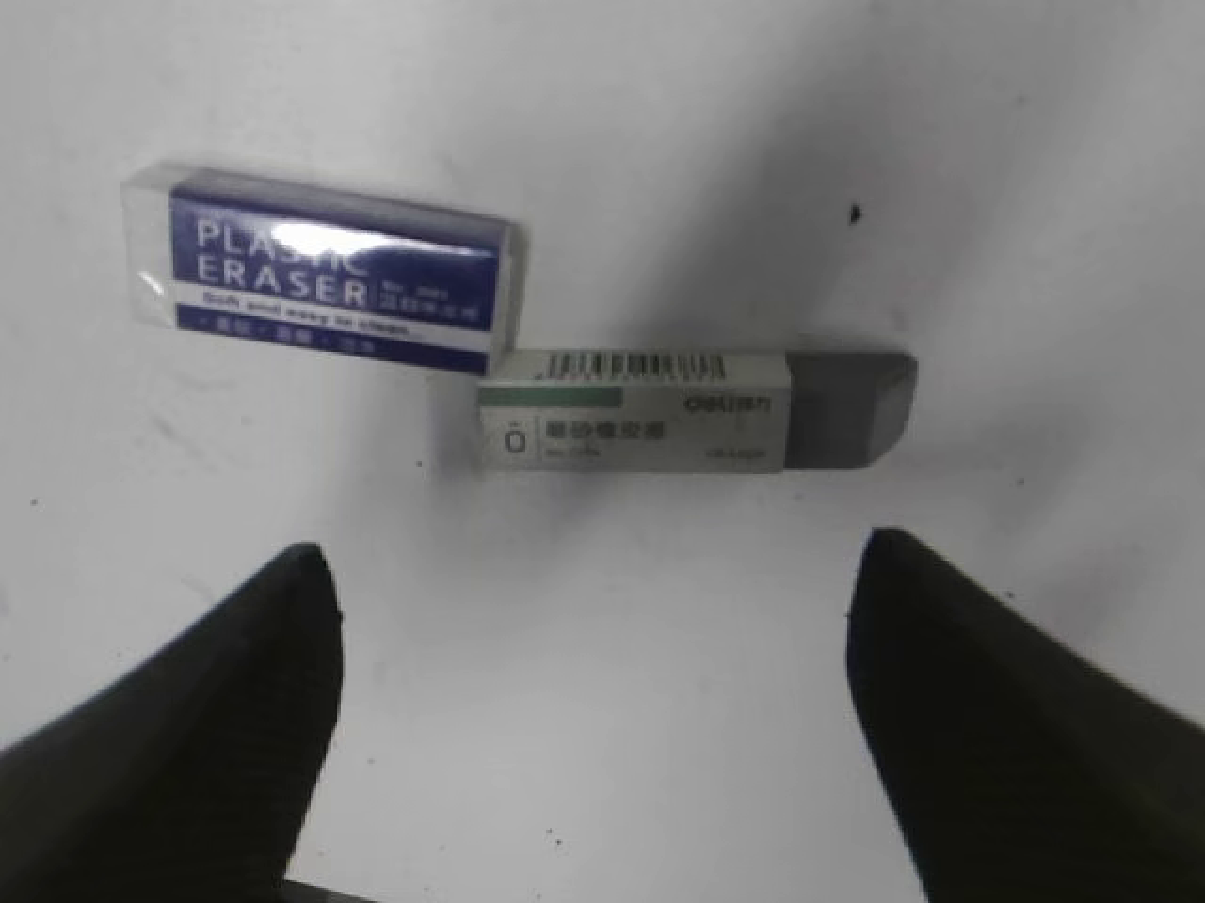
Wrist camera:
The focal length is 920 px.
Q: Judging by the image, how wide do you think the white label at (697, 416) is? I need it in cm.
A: 1.8 cm.
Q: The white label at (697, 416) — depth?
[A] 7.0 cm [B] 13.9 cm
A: [B] 13.9 cm
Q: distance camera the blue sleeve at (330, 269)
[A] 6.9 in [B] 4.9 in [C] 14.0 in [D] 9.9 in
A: [B] 4.9 in
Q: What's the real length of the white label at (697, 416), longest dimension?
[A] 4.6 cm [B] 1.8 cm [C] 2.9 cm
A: [A] 4.6 cm
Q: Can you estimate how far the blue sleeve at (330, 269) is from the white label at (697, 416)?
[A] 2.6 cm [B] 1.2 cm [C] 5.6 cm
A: [C] 5.6 cm
